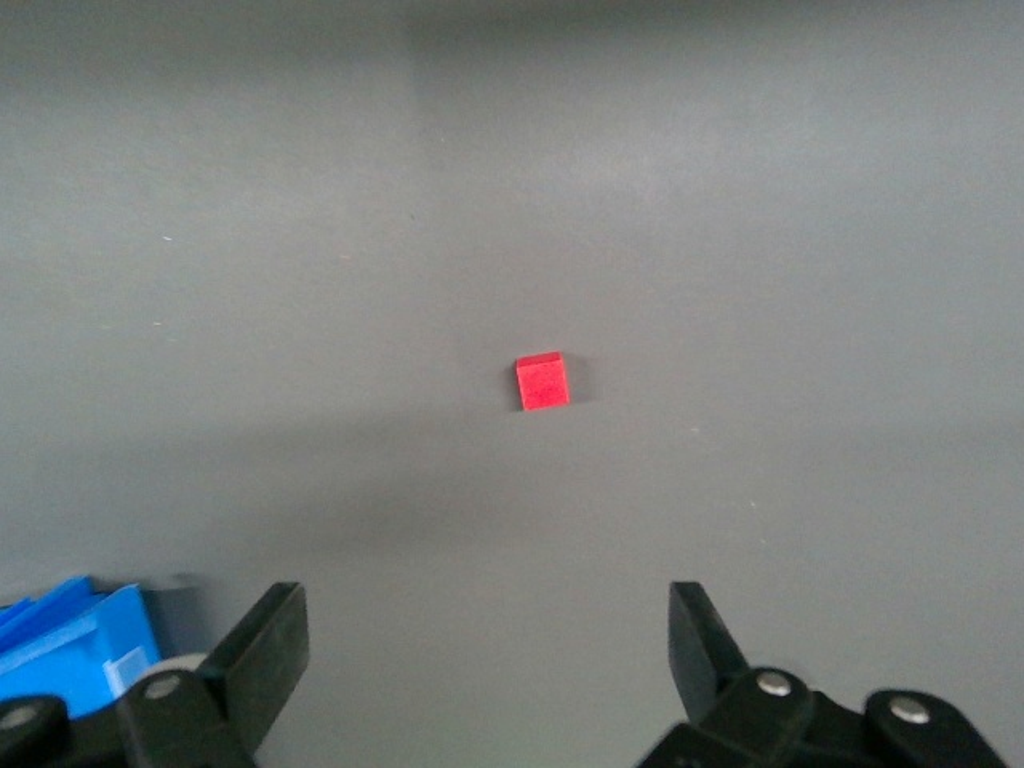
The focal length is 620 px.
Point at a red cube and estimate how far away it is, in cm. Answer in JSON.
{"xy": [541, 376], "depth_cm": 48.3}
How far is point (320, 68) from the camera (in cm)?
45.9
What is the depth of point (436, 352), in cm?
50.7
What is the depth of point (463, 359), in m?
0.509
